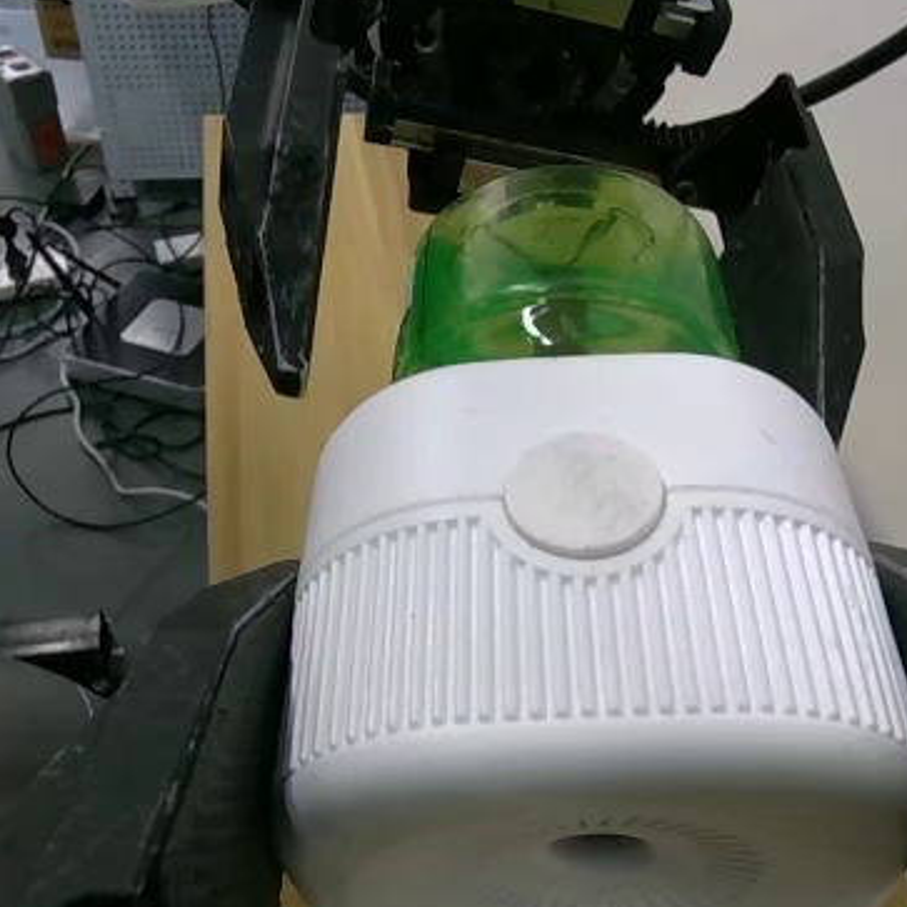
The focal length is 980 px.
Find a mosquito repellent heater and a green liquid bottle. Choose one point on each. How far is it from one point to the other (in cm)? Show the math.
Mosquito repellent heater: pixel (605, 728), depth ≈ 6.5 cm
Green liquid bottle: pixel (560, 261), depth ≈ 11.1 cm
Difference across the image ≈ 4.2 cm
Depth difference = 11.1 − 6.5 = 4.6 cm
Straight-line distance = √(difference across the image² + depth difference²) = √(4.2² + 4.6²) = 6.2 cm
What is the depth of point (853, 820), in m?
0.070
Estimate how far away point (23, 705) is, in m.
0.408
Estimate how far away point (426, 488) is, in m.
0.078
